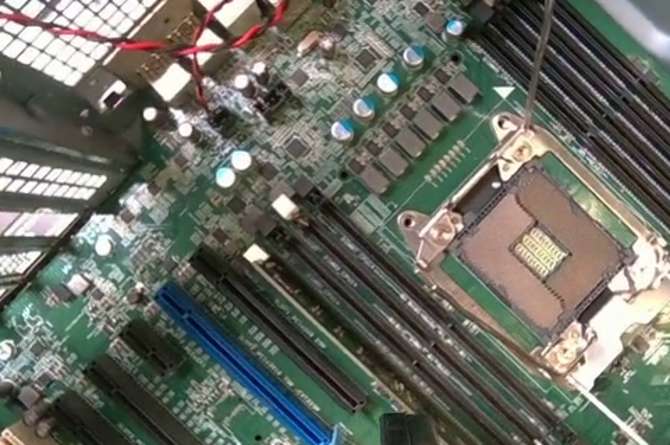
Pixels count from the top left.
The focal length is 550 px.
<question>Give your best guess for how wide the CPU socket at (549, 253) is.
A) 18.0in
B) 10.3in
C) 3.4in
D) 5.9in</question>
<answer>C</answer>
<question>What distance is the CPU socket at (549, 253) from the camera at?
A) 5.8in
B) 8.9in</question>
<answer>B</answer>
